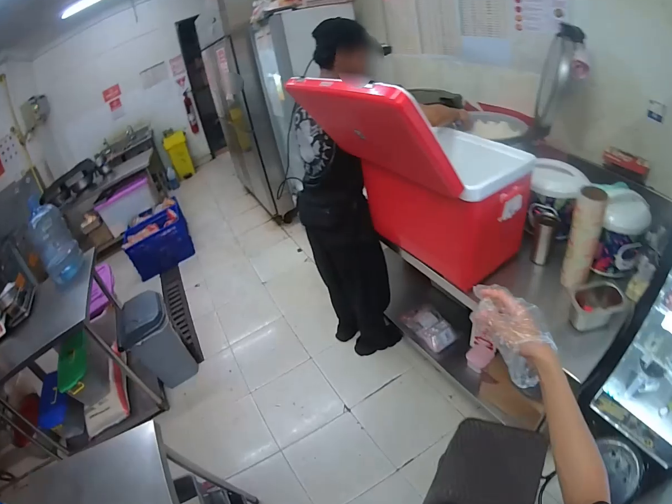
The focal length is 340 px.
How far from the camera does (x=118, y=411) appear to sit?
1.568 meters

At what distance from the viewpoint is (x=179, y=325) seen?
2.237 metres

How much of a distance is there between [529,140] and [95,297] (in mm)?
2817

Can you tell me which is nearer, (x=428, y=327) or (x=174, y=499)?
(x=174, y=499)

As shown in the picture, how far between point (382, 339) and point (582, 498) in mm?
1474

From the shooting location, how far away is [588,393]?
35.85 inches

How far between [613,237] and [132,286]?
10.694 ft

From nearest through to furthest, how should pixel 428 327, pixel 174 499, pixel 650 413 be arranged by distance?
pixel 174 499, pixel 650 413, pixel 428 327

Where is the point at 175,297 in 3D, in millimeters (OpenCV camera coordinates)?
(-1319, 362, 2572)

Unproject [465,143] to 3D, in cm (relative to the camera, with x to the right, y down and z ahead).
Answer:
(41.2, -35.6, 101.5)

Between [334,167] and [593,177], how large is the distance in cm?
104.4

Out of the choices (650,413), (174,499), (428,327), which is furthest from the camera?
(428,327)

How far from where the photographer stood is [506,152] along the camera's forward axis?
92.0 centimetres

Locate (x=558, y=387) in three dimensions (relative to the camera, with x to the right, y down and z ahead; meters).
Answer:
(0.279, 0.174, 0.344)

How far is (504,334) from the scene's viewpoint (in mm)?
407

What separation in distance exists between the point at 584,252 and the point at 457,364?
2.800ft

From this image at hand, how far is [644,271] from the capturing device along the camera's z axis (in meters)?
0.743

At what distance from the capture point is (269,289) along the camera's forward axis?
8.025 ft

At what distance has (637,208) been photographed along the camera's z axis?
0.748m

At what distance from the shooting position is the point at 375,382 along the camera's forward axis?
1650 millimetres

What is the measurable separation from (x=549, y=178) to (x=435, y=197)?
54.2 cm

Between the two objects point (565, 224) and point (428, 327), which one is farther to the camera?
point (428, 327)
